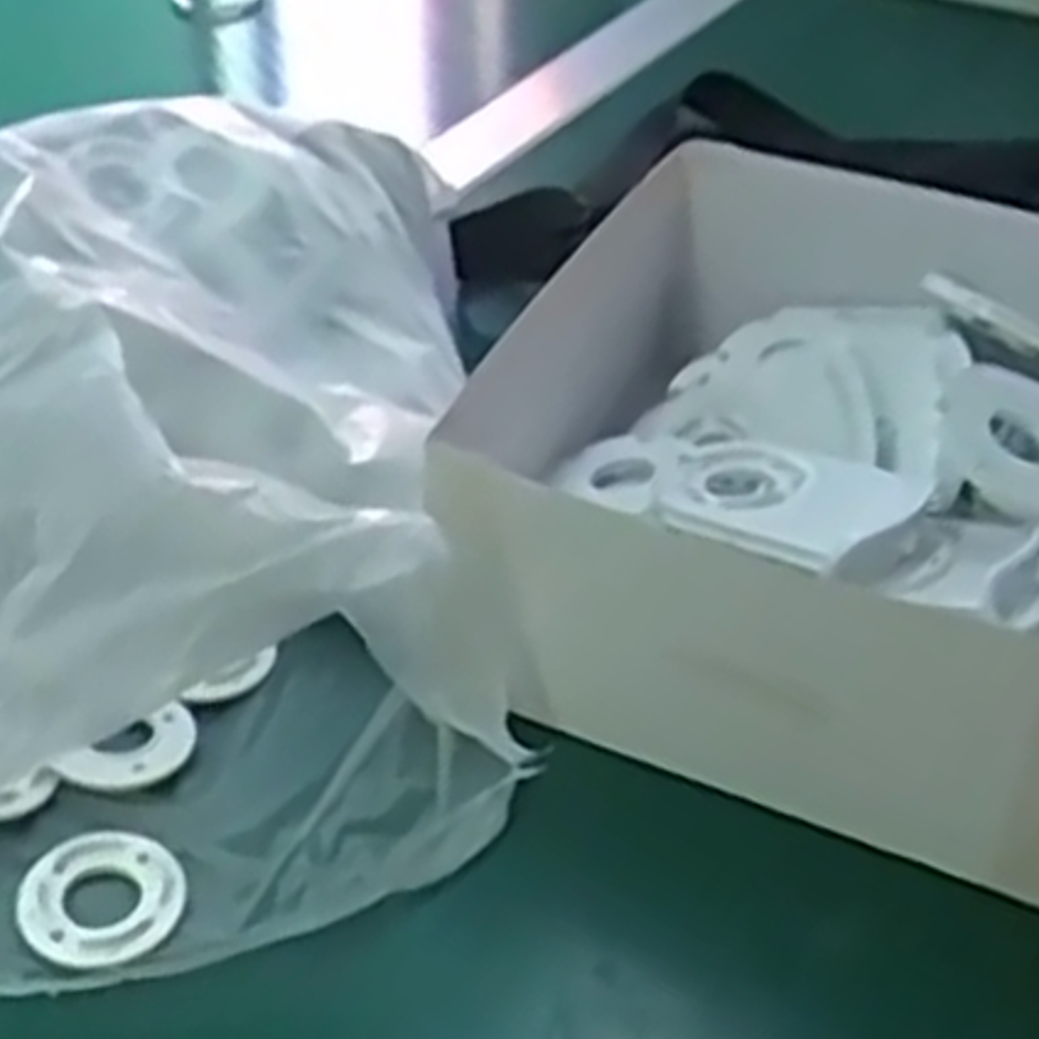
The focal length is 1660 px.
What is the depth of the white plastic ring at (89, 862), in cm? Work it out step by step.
Edges: (16, 900), (186, 900)
Real span ~ 4.6 cm
Span in pixels = 186 - 16 = 170 px
Depth = focal length * real span / span in pixels = 1660 * 4.6 / 170 = 44.9 cm
